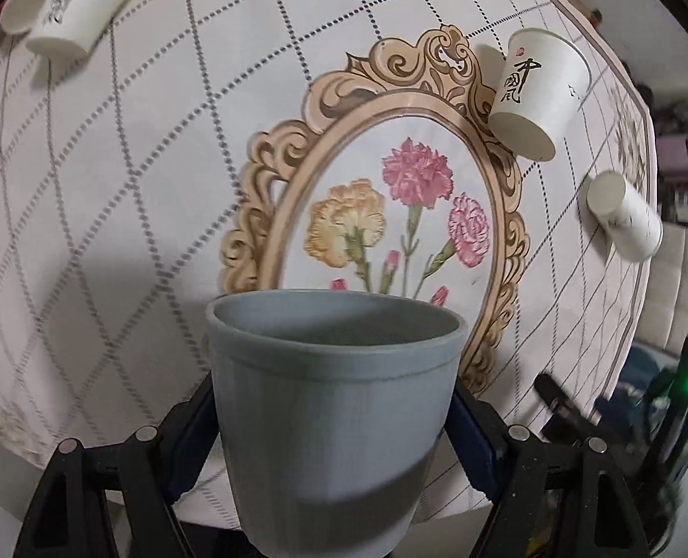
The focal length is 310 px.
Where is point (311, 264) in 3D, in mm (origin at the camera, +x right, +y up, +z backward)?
(-18, 8, -170)

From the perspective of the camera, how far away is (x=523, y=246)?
20.9cm

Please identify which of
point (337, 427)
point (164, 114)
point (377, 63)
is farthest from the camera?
point (377, 63)

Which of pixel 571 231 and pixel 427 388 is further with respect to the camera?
pixel 571 231

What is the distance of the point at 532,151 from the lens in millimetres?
168

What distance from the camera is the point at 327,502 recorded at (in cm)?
6.9

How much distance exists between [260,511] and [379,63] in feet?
0.768

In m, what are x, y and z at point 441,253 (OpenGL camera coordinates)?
(0.063, 0.017, -0.189)

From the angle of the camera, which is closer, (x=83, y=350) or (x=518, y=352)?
(x=83, y=350)

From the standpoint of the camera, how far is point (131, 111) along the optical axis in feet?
0.412

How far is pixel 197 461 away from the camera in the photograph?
0.071 metres

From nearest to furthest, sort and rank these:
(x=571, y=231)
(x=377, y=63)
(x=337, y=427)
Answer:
(x=337, y=427), (x=377, y=63), (x=571, y=231)

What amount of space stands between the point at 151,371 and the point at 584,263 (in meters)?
0.382

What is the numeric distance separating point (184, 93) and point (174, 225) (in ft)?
0.259

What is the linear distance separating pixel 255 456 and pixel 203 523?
8.84 inches

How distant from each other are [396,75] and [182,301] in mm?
190

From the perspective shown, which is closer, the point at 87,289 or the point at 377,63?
the point at 87,289

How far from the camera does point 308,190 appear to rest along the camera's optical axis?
0.529 feet

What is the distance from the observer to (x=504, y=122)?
16.0 centimetres

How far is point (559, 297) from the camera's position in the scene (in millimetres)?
233

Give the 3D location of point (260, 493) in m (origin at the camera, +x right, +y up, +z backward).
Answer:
(-0.024, -0.064, -0.072)

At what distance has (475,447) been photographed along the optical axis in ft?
0.241

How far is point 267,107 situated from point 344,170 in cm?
5.8
